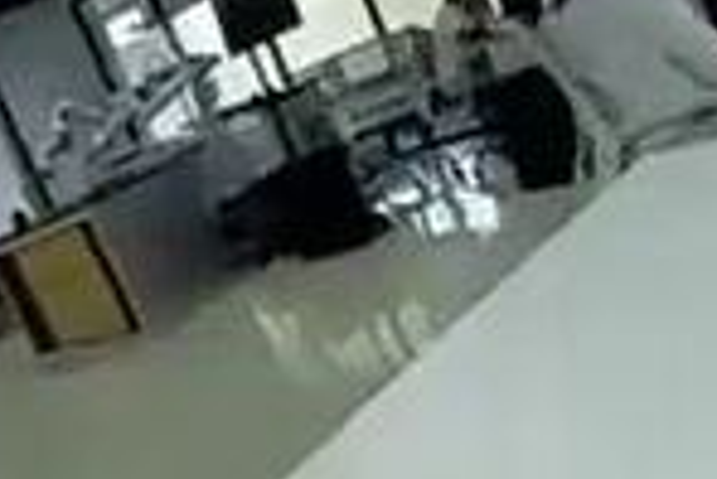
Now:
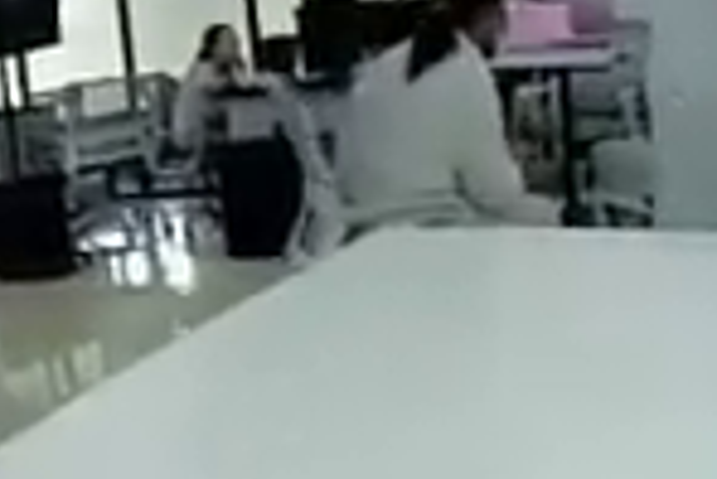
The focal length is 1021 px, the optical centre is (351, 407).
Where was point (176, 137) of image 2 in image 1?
[443, 85]
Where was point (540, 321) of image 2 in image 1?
out of view
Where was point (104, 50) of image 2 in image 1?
[349, 17]
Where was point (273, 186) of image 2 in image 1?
[548, 113]
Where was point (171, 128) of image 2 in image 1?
[436, 76]
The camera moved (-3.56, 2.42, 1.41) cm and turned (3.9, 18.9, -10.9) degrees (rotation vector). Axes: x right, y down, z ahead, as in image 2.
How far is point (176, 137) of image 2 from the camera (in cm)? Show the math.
In image 1: (443, 85)
Lens distortion: too large to triangulate
Depth by eye ≈ 428.4 cm
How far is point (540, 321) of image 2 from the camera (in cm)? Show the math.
In image 1: out of view, so can't triangulate
Depth by eye ≈ 73.6 cm
